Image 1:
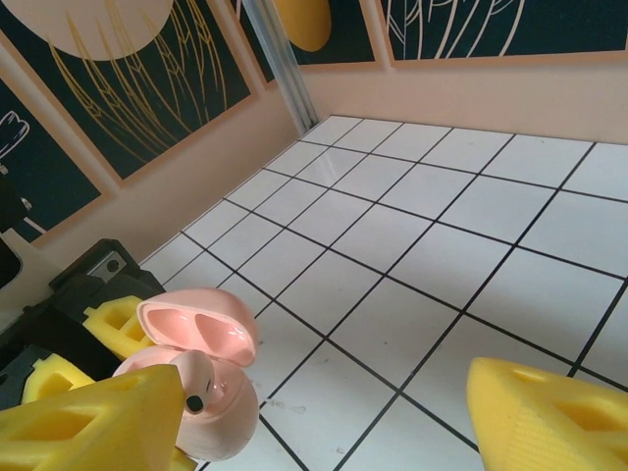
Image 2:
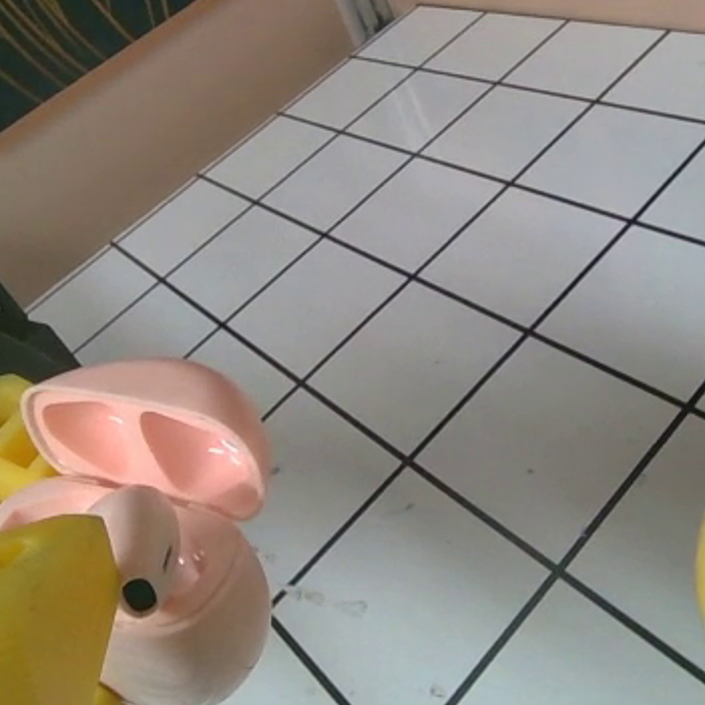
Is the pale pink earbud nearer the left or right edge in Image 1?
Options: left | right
left
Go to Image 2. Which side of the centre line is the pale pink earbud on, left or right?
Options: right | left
left
